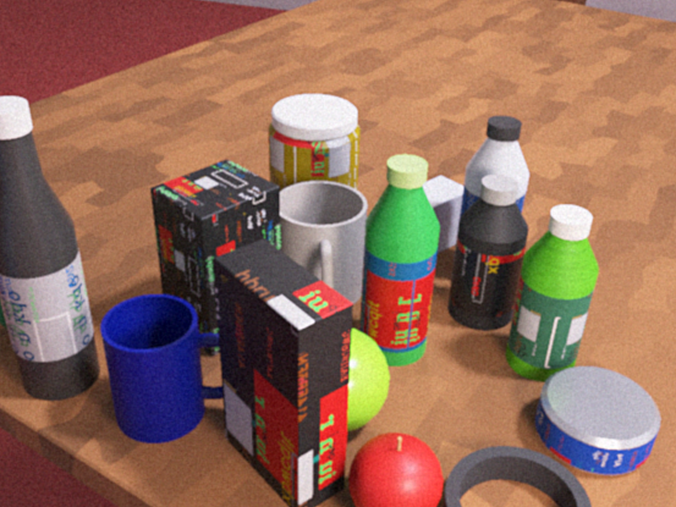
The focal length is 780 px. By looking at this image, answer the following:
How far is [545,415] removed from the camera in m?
0.565

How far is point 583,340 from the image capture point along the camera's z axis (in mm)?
685

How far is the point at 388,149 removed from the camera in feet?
3.287

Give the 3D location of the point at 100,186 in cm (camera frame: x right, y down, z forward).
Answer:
(-27.3, -7.7, 89.8)

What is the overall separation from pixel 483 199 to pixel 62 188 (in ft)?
1.639

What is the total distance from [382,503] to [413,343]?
18.0 centimetres

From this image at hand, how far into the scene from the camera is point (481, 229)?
2.118 ft

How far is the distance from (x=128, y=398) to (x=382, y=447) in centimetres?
18.4

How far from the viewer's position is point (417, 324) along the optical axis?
63.1 centimetres

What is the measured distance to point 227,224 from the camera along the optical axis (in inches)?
23.66

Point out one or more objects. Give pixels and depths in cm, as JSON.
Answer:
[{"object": "mug", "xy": [157, 376], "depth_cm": 53.6}, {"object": "bottle", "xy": [36, 262], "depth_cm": 53.6}]

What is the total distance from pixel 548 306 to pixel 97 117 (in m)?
0.710

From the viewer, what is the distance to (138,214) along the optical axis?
84.7cm

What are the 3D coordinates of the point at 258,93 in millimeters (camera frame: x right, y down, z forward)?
(-118, -237, 1152)

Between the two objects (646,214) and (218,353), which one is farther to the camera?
(646,214)

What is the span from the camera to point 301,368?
448 mm

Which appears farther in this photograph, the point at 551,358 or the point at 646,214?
the point at 646,214
